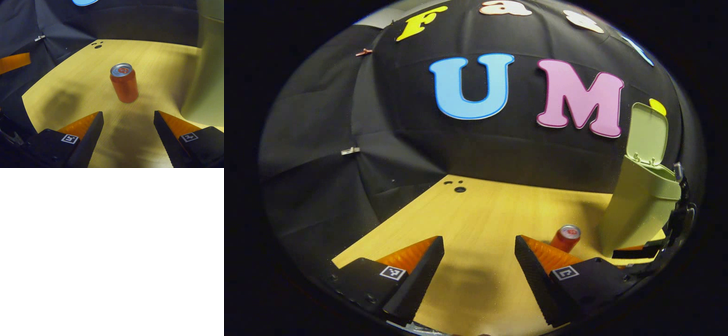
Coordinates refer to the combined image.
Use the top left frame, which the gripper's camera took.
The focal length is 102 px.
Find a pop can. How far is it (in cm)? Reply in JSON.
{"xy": [124, 82], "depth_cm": 22.5}
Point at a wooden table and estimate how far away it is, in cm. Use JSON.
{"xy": [75, 80], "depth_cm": 40.8}
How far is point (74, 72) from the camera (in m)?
0.46
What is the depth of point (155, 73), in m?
0.36
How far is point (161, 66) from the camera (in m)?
0.39
